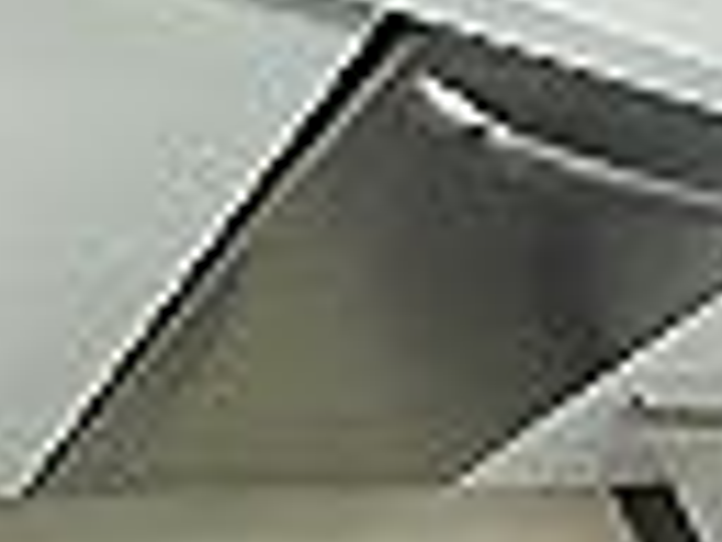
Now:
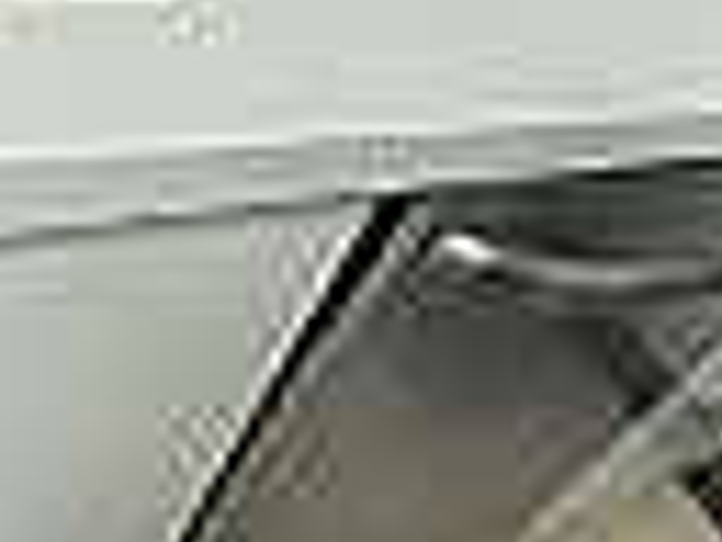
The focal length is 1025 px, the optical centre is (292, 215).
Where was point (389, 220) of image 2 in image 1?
[383, 42]
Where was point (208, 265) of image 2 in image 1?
[235, 38]
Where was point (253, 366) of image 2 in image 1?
[250, 161]
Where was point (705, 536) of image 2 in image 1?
out of view
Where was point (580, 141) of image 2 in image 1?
[549, 27]
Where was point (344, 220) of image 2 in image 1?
[347, 32]
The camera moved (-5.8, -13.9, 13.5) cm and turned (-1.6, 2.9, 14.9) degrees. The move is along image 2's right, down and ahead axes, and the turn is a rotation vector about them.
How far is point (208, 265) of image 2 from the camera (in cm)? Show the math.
Match in image 1: (235, 38)
Lens distortion: small
With the camera's turn undone = (235, 38) rotated by (1.6, -2.9, -14.9) degrees = (135, 35)
Shift in y = 35 − 265 = -230 px
Pixels from centre = 35 − 215 = -180 px
Depth = (focal length × move down − pixels from centre × move ahead) / shift = (1025 × (-13.9) − (-180) × 13.5) / (-230) = (-14247.5 − (-2430)) / (-230) = -11817.5 / (-230) = 51.4 cm
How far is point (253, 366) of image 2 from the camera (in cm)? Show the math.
Match in image 1: (250, 161)
Lens distortion: small
With the camera's turn undone = (250, 161) rotated by (1.6, -2.9, -14.9) degrees = (182, 152)
Shift in y = 152 − 366 = -214 px
Pixels from centre = 152 − 215 = -63 px
Depth = (focal length × move down − pixels from centre × move ahead) / shift = (1025 × (-13.9) − (-63) × 13.5) / (-214) = (-14247.5 − (-850.5)) / (-214) = -13397 / (-214) = 62.6 cm
